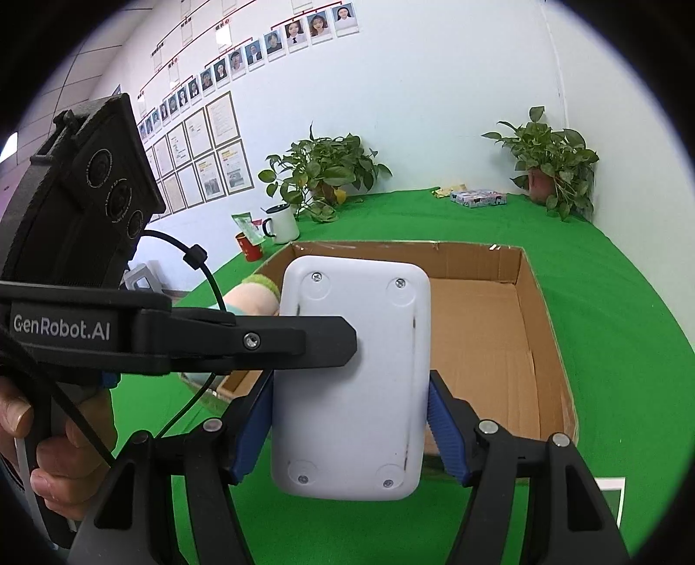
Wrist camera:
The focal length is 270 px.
far object the spot at (508, 200) vs the spot at (537, 308):
spot at (508, 200)
the spot at (206, 440) distance from viewpoint (mm):
62
camera range to the spot at (496, 372) (mm):
272
est. distance the spot at (532, 135) to the spot at (508, 200) (mm):
290
3D dist the spot at (417, 334) to the spot at (496, 372) (mm):
232
depth offset the spot at (532, 135) relative to the spot at (417, 334) (mm):
556
the spot at (528, 466) distance from lens (mm):
55
